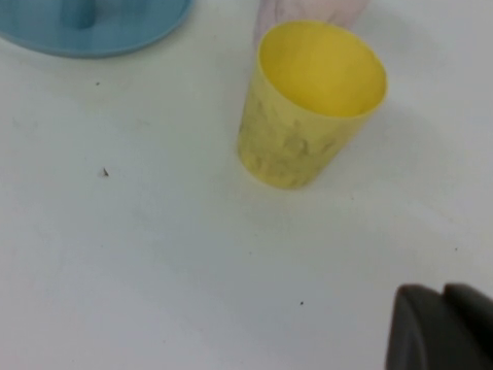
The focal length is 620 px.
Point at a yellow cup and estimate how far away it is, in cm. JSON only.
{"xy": [319, 79], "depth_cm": 39.7}
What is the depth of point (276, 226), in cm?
38.6
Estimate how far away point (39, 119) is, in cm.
39.8
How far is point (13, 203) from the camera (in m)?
0.359
